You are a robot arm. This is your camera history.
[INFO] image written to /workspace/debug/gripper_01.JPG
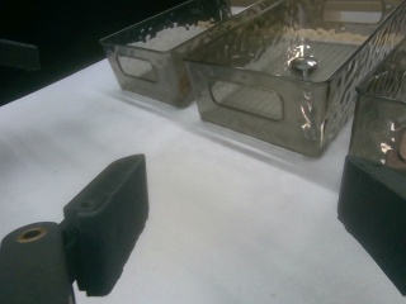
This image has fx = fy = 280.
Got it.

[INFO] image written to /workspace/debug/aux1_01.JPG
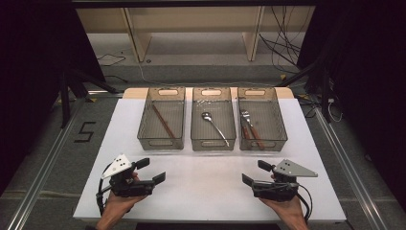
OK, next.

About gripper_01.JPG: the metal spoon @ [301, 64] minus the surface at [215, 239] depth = 6.6 inches
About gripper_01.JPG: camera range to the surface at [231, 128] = 11.7 inches
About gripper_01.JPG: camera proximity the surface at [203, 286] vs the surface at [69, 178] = the surface at [203, 286]
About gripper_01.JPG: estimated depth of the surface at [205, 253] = 7.8 inches
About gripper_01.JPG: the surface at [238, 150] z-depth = 10.9 inches
